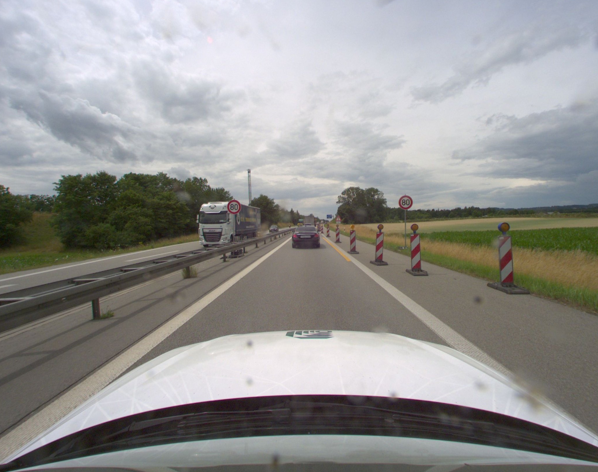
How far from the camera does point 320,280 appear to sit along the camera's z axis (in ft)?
25.3

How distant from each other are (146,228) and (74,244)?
521 inches

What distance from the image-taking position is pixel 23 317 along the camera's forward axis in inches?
144

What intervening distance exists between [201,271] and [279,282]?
459 cm

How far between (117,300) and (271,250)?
409 inches

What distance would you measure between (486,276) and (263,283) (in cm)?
595

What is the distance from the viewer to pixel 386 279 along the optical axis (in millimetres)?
7663

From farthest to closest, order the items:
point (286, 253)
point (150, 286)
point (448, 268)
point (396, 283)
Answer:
1. point (286, 253)
2. point (448, 268)
3. point (150, 286)
4. point (396, 283)

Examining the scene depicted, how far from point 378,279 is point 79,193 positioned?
2499 inches

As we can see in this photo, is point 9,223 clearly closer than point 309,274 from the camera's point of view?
No

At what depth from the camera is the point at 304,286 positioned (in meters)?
6.92

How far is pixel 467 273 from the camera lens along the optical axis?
27.1 feet

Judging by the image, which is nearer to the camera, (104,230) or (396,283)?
(396,283)

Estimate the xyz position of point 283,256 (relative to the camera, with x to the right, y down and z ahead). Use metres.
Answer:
(-0.70, 0.96, 13.74)

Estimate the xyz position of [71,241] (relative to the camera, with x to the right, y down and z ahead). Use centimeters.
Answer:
(-4224, 91, 5370)

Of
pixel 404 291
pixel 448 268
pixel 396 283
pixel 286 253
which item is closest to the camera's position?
pixel 404 291

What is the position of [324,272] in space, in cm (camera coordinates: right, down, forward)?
(81, 112, 880)

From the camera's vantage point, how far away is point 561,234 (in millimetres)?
31360

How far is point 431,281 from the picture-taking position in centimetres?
725

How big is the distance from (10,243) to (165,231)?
27012mm

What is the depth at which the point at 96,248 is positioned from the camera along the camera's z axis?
2067 inches

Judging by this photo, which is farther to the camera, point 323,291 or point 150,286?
point 150,286

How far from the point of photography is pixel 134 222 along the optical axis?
51047 mm
